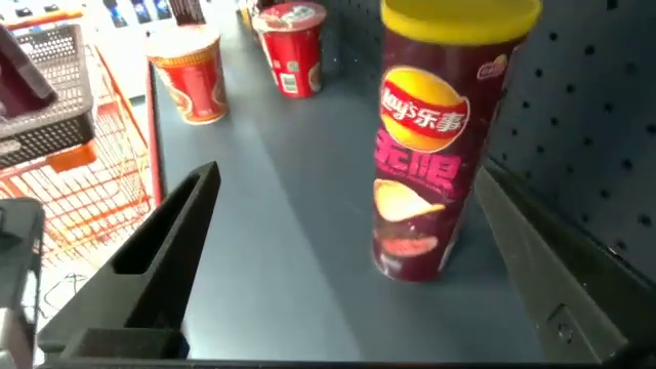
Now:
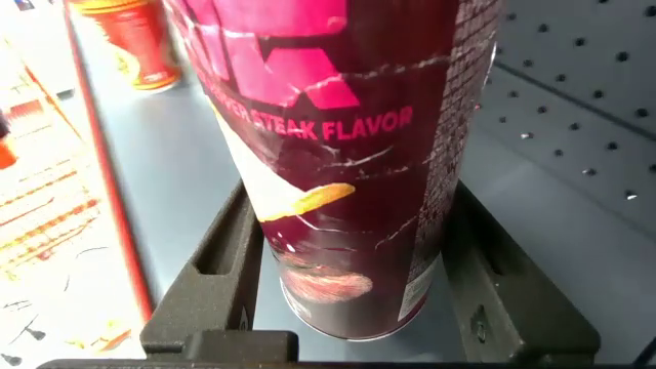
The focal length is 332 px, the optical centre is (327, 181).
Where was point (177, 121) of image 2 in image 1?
[217, 148]
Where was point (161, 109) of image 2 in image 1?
[206, 136]
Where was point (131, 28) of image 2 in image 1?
[191, 77]
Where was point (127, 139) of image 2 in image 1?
[177, 159]
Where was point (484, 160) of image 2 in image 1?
hidden
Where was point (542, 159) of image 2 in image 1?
hidden
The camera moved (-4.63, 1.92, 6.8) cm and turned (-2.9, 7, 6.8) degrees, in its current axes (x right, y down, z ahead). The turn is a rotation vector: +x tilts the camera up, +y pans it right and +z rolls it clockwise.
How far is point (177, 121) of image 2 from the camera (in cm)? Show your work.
Same point in image 1: (217, 148)
Lens distortion: small
Corrected for the turn = (217, 148) rotated by (2.9, -7, -6.8) degrees = (165, 145)
Disparity in y = 145 - 121 = 24 px
Pixels from centre = 145 - 181 = -36 px
Depth = (focal length * move down - pixels from centre * move ahead) / disparity = (332 * 1.92 - (-36) * 6.8) / 24 = (637.44 - (-244.8)) / 24 = 882.24 / 24 = 36.8 cm
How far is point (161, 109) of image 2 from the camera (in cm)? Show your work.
Same point in image 1: (206, 136)
Lens distortion: small
Corrected for the turn = (206, 136) rotated by (2.9, -7, -6.8) degrees = (151, 134)
Disparity in y = 134 - 109 = 25 px
Pixels from centre = 134 - 181 = -47 px
Depth = (focal length * move down - pixels from centre * move ahead) / disparity = (332 * 1.92 - (-47) * 6.8) / 25 = (637.44 - (-319.6)) / 25 = 957.04 / 25 = 38.3 cm
